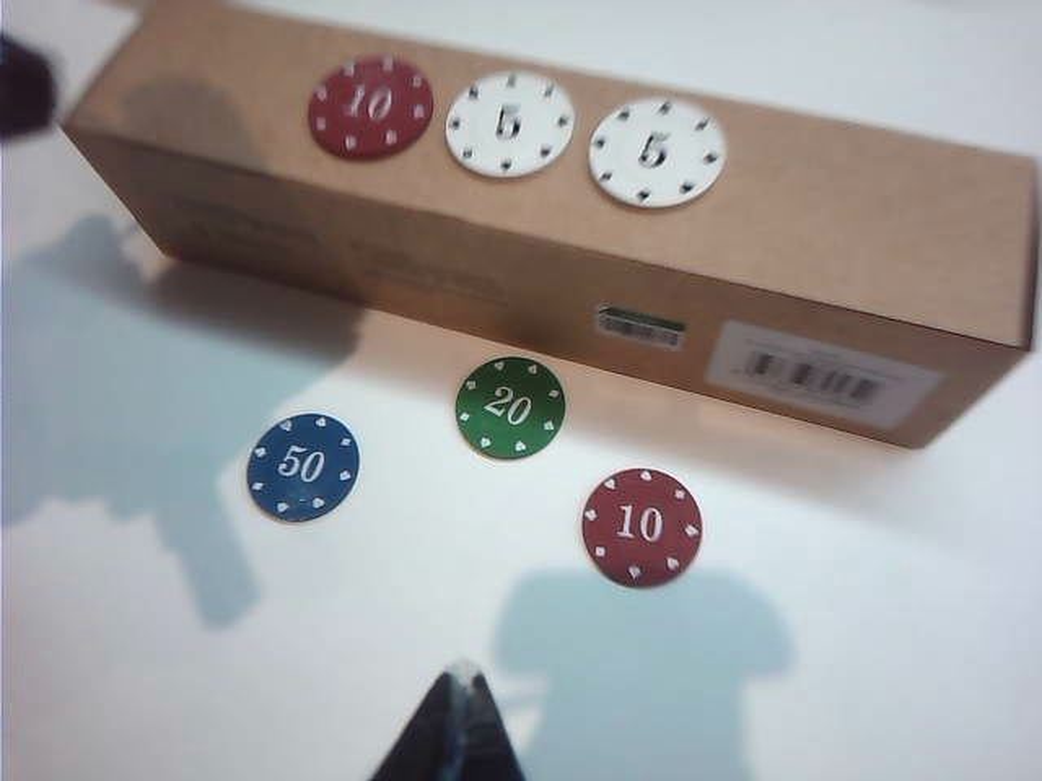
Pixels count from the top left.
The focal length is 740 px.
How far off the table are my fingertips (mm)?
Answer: around 138 millimeters
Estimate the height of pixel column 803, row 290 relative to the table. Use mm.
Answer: around 67 millimeters
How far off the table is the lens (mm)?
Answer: around 239 millimeters
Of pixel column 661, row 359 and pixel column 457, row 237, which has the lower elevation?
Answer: pixel column 661, row 359
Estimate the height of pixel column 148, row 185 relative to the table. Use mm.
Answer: around 48 millimeters
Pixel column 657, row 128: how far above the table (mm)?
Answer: around 70 millimeters
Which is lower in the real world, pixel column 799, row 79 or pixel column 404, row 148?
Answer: pixel column 799, row 79
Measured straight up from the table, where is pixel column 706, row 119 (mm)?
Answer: around 70 millimeters
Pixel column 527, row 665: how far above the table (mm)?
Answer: around 0 millimeters
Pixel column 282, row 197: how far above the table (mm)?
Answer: around 58 millimeters
